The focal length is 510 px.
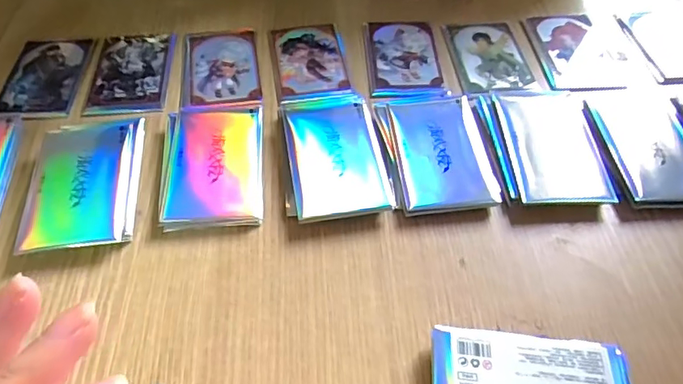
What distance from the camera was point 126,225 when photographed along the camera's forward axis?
1.026 ft

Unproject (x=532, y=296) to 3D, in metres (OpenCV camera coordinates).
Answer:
(0.108, 0.060, 0.289)

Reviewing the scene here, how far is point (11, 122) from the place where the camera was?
1.162ft

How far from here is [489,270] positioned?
0.298m

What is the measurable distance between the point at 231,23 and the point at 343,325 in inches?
11.74

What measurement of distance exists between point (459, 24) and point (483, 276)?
247mm

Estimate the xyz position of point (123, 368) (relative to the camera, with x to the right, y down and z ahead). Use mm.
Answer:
(-112, 91, 262)

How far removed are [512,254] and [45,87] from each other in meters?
0.362

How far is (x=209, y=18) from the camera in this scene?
1.489 feet

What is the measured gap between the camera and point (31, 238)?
0.299m

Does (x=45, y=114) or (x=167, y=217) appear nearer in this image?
(x=167, y=217)

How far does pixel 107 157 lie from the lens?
337 mm

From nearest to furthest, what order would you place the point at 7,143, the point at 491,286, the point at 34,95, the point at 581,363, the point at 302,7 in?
the point at 581,363 → the point at 491,286 → the point at 7,143 → the point at 34,95 → the point at 302,7

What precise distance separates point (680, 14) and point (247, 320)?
47.7cm

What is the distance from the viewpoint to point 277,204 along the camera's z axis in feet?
1.066

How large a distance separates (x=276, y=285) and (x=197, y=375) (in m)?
0.062

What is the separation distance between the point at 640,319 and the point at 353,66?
0.266 m

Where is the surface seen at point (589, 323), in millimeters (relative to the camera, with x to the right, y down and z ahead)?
(136, 72, 278)

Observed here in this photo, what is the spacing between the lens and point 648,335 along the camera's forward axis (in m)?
0.274

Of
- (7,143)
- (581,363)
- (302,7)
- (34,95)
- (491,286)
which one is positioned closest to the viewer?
(581,363)

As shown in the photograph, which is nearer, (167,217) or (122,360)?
(122,360)

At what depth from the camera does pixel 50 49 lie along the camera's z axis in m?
0.420
